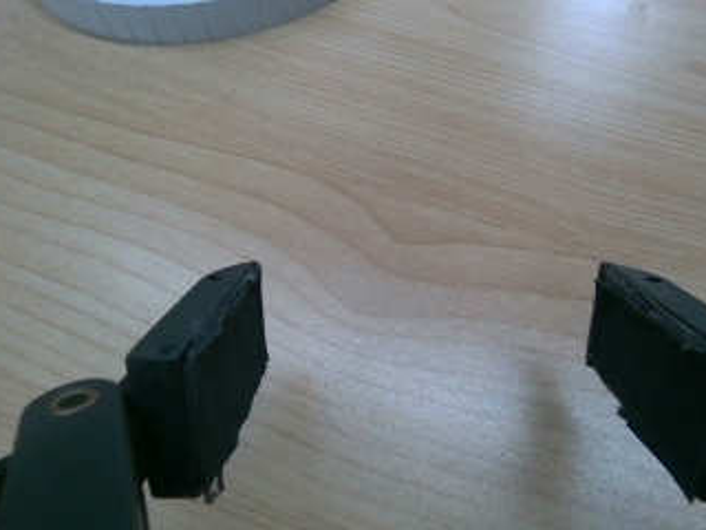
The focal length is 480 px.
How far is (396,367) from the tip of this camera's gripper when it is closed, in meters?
0.02

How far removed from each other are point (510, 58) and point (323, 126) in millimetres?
75

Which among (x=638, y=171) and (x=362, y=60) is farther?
(x=362, y=60)

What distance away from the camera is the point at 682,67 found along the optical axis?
164 millimetres

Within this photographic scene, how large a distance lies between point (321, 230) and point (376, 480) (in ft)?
0.23

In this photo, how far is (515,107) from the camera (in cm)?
16.0

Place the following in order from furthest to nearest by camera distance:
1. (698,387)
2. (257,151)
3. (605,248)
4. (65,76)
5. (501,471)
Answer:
(65,76) > (257,151) > (605,248) > (501,471) > (698,387)

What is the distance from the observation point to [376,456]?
0.364ft

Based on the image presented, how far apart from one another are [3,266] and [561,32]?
0.20 m

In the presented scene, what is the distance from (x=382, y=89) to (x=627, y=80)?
0.285 feet

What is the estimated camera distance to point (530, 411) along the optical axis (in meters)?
0.11

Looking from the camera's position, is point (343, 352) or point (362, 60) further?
point (362, 60)

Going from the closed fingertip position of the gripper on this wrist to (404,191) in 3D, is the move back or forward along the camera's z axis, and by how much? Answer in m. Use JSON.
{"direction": "forward", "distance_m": 0.035}

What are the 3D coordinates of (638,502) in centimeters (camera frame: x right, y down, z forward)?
(6.3, 5.3, 10.1)

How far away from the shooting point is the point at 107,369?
0.417 ft

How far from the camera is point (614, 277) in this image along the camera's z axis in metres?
0.09

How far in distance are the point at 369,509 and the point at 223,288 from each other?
0.06 meters

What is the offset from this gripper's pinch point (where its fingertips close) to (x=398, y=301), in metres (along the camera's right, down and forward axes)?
(-0.004, 0.003, 0.018)

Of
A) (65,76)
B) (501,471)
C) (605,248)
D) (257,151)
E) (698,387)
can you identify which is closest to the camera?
(698,387)

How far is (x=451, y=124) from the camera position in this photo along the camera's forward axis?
159 mm

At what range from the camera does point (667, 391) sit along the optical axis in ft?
0.23

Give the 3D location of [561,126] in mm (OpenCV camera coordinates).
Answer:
(70, -46, 155)

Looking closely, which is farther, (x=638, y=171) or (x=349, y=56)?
(x=349, y=56)

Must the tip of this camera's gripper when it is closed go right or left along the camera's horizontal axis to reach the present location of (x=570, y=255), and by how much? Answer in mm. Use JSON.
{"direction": "right", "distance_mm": 45}

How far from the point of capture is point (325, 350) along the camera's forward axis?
0.409ft

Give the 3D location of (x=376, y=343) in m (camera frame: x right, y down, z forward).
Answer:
(0.006, 0.020, 0.124)

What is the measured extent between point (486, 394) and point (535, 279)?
0.117ft
